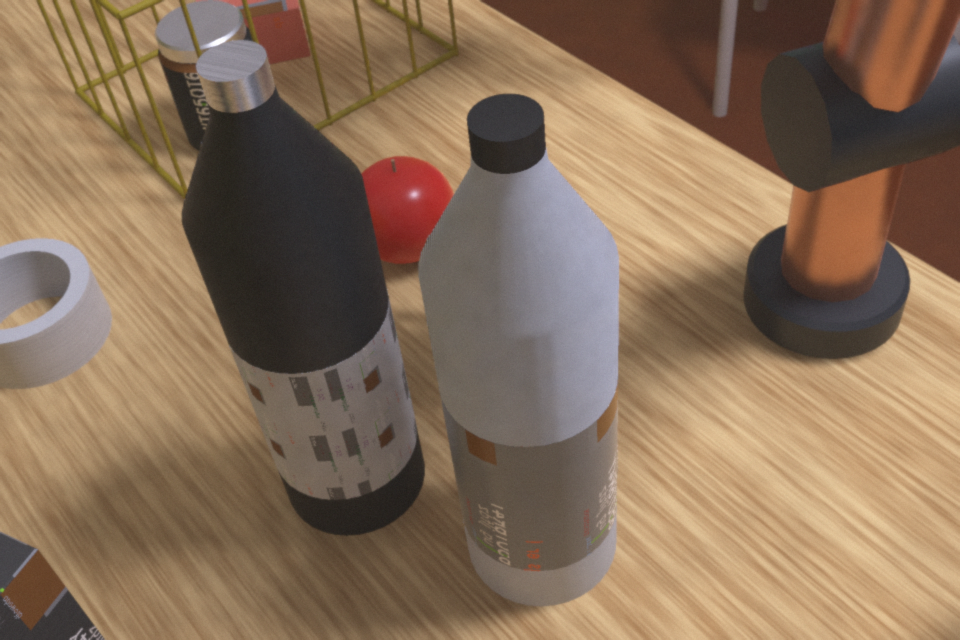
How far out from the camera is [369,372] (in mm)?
573

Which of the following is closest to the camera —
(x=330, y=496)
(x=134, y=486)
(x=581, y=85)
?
(x=330, y=496)

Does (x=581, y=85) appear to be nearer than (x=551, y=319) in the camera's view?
No

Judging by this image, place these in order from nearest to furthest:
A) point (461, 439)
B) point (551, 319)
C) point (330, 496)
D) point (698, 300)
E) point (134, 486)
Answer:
point (551, 319)
point (461, 439)
point (330, 496)
point (134, 486)
point (698, 300)

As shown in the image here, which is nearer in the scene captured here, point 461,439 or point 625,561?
point 461,439

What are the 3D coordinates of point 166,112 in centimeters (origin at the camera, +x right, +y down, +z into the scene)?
(-27.8, -18.4, 97.5)

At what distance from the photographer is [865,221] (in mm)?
660

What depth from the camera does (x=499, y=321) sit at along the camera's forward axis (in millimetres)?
451

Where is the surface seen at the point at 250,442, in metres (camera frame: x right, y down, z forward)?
(-0.150, 0.080, 0.720)

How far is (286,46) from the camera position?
100.0 centimetres

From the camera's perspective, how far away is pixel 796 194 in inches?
26.70

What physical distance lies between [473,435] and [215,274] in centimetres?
14.2

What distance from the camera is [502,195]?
43.2 centimetres

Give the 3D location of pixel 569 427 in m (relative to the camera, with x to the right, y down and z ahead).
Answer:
(0.041, 0.049, 0.505)

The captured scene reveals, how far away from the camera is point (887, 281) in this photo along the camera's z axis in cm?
71.9

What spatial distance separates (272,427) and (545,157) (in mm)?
249

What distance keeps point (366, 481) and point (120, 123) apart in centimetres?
46.1

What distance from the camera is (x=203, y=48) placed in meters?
0.845

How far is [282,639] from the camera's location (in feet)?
2.048

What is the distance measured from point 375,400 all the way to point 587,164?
36.2 cm

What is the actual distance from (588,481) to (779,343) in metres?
0.242

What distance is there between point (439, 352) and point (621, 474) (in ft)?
0.750

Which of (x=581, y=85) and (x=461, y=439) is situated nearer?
(x=461, y=439)
